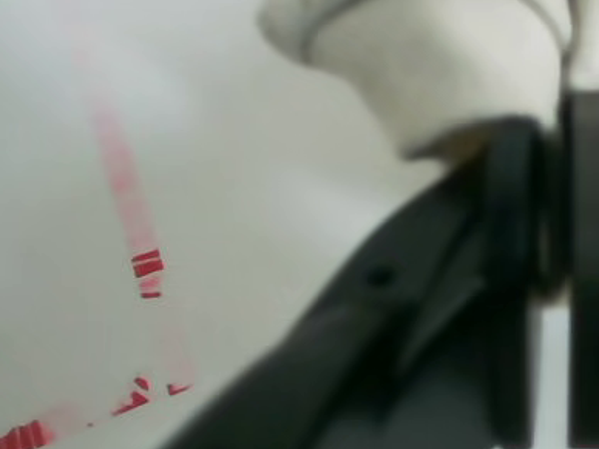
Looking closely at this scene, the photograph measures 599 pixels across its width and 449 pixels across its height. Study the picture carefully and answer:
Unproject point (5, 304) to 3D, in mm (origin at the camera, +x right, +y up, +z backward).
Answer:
(-88, -25, -314)

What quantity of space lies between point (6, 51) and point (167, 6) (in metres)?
0.061

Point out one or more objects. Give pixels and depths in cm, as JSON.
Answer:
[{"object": "red-outlined rectangle", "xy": [13, 218], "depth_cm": 31.7}]

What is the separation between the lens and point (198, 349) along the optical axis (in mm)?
279

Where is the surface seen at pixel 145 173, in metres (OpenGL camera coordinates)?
(-0.045, 0.016, -0.294)

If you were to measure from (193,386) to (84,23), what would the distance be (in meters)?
0.126

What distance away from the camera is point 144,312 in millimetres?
289

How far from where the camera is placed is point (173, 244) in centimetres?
28.7

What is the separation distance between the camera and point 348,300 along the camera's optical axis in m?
0.087

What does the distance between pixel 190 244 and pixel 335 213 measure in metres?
0.049

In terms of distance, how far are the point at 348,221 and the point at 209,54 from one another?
73 mm

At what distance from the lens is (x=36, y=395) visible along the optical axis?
0.305 metres

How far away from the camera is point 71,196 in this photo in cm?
30.7

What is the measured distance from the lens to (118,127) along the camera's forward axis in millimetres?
301

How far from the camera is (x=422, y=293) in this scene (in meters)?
0.085
